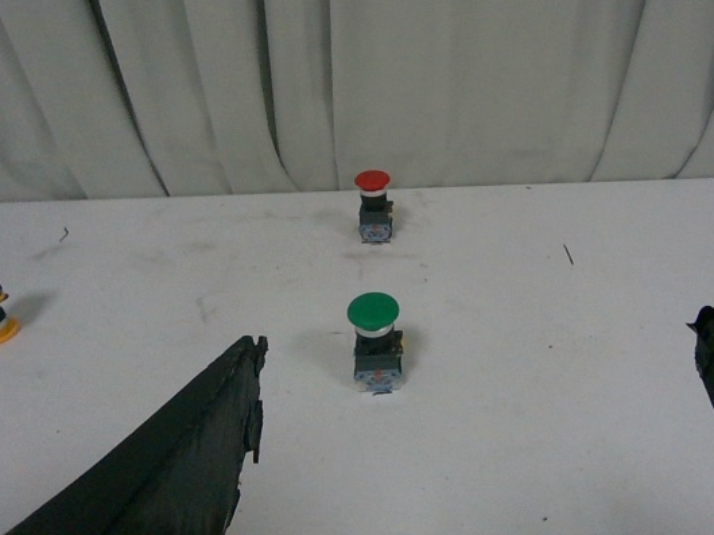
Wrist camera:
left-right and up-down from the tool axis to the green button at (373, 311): 3.8 cm to the left / 18.7 cm down
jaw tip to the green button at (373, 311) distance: 30.0 cm
